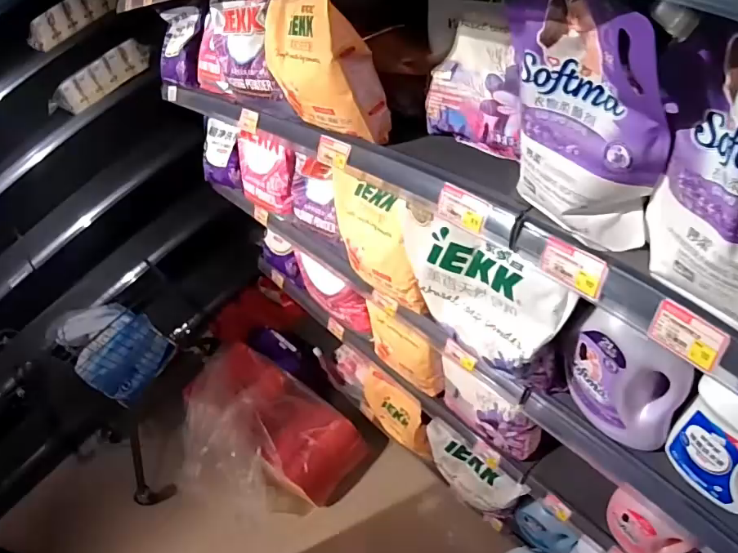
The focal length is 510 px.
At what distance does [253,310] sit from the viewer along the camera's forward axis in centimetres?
221.2

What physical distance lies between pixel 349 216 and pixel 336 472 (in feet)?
3.44

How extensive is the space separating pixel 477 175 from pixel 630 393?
33.5cm

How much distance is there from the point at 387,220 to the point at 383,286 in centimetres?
13.5

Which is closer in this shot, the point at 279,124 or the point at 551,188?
the point at 551,188

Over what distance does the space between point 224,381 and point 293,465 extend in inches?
15.13

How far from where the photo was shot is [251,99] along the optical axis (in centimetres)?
86.9

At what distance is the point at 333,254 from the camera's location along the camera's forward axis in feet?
3.45

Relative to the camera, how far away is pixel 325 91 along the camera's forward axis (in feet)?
2.02

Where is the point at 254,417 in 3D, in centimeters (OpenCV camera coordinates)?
(-38.5, 46.8, 161.3)

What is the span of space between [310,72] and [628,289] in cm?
45.4

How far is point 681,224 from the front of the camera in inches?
13.79

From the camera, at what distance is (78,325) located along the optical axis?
162.7 cm

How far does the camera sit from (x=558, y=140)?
42.8cm

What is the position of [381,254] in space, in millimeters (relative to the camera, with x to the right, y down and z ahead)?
(21, -37, 849)

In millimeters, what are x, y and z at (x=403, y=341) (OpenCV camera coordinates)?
(79, 147, 1131)

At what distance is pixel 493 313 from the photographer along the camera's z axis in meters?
0.67

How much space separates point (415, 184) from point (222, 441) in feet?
4.23

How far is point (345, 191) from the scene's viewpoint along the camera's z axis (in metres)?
0.88
